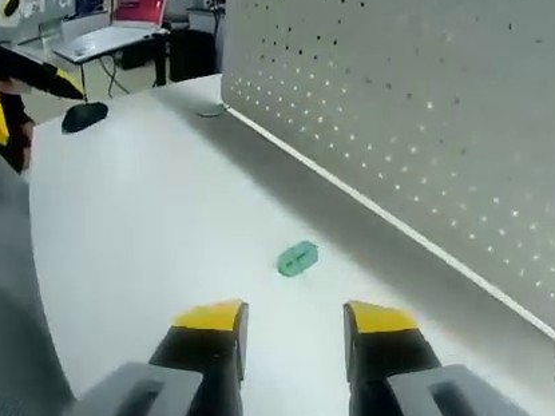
From this vantage point, how far off is the dark computer mouse @ column 84, row 117?
(1) 756 millimetres (2) 418 millimetres
(2) 418 millimetres

How far is the laptop @ column 134, row 3 from the white pegboard mounting plate @ column 448, row 110?
(1) 238 millimetres (2) 455 millimetres (3) 868 millimetres
(3) 868 millimetres

the camera and the point at column 214, row 241 more than 400 millimetres apart?
(1) No (2) Yes
(1) No

Can you tell if the loose green hook assembly @ column 297, row 258 is closer to the camera than the point at column 195, row 325?
(1) No (2) Yes
(1) No

Report the depth value at the white pegboard mounting plate @ column 448, row 110.
(1) 129 millimetres (2) 219 millimetres (3) 77 millimetres (4) 45 millimetres
(2) 219 millimetres

What is the distance between the dark computer mouse @ column 84, row 117 and the loose green hook assembly @ column 297, row 258, measured point to point?
(1) 230 millimetres (2) 456 millimetres
(2) 456 millimetres

Okay, how far behind the point at column 98, row 250 does the laptop @ column 134, row 3 sit?
(1) 1320 millimetres (2) 342 millimetres (3) 537 millimetres (4) 842 millimetres
(2) 342 millimetres

